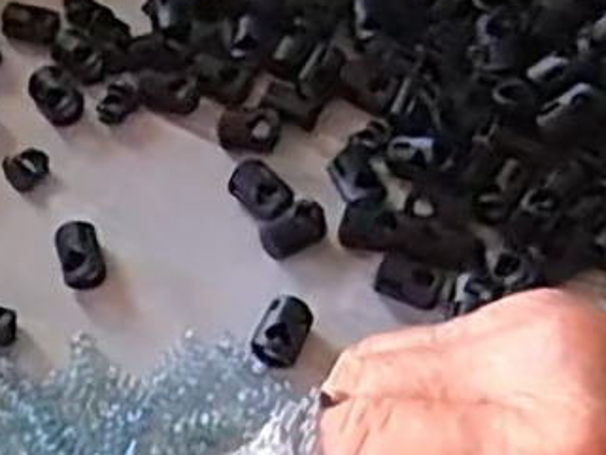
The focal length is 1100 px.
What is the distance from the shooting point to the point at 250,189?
356mm

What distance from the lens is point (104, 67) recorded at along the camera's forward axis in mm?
380

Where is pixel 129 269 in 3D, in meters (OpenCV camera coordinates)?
(-0.054, 0.013, 0.341)

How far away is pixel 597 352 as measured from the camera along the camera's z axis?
22.0 centimetres

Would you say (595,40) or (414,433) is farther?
(595,40)

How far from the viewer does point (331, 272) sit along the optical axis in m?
0.348

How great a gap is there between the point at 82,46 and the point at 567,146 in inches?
6.36

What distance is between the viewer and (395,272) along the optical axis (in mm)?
343

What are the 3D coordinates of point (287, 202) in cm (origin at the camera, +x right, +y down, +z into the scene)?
(-0.5, -0.8, 35.4)

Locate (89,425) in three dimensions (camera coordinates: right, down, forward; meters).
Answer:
(-0.059, 0.055, 0.301)

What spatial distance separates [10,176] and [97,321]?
60mm

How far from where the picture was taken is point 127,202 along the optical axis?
356 mm

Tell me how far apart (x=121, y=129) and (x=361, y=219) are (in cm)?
8.7

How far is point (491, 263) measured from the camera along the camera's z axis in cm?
35.0

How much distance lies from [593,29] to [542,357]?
185 millimetres

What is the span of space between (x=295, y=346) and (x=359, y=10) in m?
0.133

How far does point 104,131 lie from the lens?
0.371 m

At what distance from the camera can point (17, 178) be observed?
0.351 metres

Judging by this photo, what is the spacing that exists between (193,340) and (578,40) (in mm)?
158

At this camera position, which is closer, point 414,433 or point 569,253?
point 414,433
